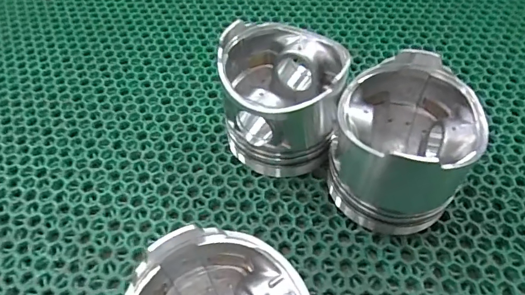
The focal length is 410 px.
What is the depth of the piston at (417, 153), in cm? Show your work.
Endpoints: (405, 49), (405, 235)
Real size ≈ 12.8 cm
Apparent size = 235 - 49 = 186 px
Depth = focal length × real size / apparent size = 410 × 12.8 / 186 = 28.2 cm
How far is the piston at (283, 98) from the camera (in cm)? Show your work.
Endpoints: (283, 24), (283, 177)
Real size ≈ 11.7 cm
Apparent size = 177 - 24 = 153 px
Depth = focal length × real size / apparent size = 410 × 11.7 / 153 = 31.4 cm
